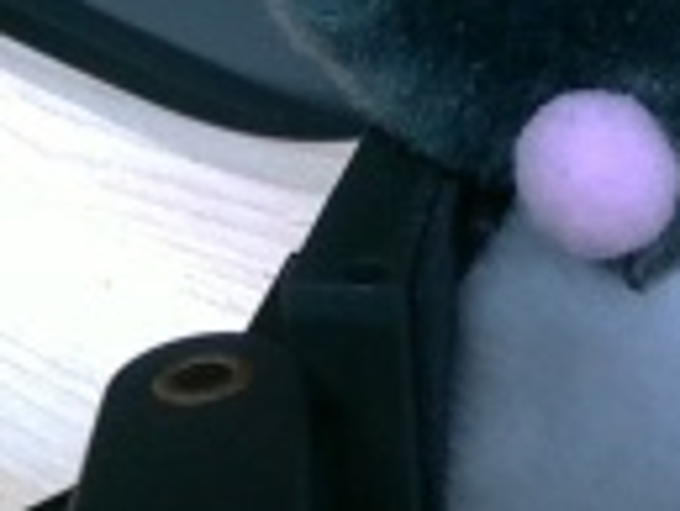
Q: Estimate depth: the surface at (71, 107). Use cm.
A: Estimated at 30.3 cm.
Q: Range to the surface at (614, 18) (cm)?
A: Around 7.5 cm.
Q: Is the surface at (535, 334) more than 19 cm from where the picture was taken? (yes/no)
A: no
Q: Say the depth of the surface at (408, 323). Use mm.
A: I'd estimate 76 mm.
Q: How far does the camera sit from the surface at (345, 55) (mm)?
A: I'd estimate 84 mm.
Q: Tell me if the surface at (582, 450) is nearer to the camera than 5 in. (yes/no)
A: yes
